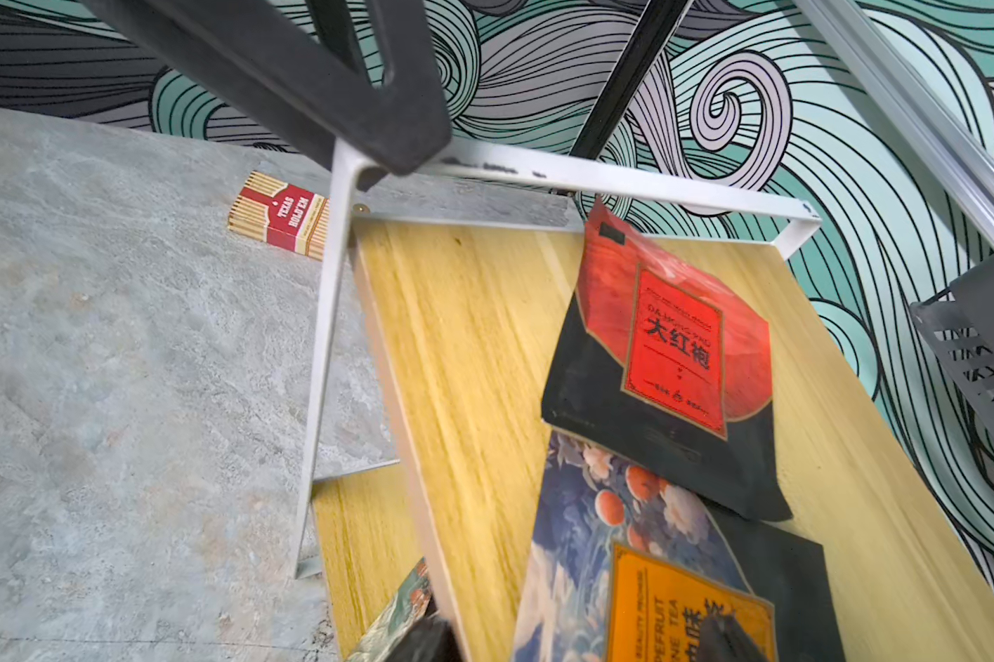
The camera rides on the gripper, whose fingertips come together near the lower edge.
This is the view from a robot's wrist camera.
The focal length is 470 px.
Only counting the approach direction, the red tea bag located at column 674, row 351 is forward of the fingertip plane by 8 cm.
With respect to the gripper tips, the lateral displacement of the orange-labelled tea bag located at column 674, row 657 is 2 cm right.
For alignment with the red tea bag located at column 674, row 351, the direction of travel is right.
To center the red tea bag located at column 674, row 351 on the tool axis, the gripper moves 3 cm right and 3 cm up.
